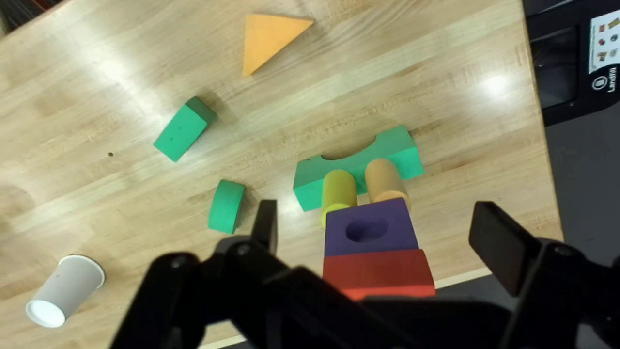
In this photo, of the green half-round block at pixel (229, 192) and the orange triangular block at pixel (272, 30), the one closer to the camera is the orange triangular block.
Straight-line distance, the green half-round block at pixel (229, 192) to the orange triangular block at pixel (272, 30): 22.9 cm.
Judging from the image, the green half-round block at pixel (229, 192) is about 7.1 cm long.
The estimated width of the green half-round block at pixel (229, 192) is 3.8 cm.
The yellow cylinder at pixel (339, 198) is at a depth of 35.9 cm.
